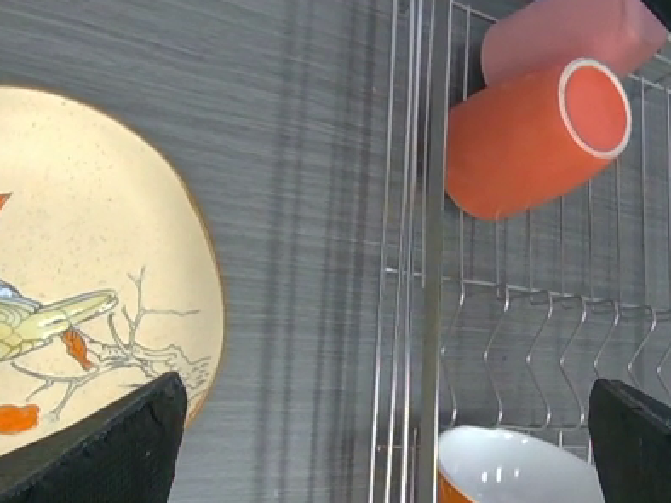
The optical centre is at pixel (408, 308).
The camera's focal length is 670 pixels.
Give me the position of the pink cup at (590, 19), taking the gripper's closed fingertip point as the reference, in inches along the camera axes (x right, y up, z backward).
(4.4, 7.5, -9.6)
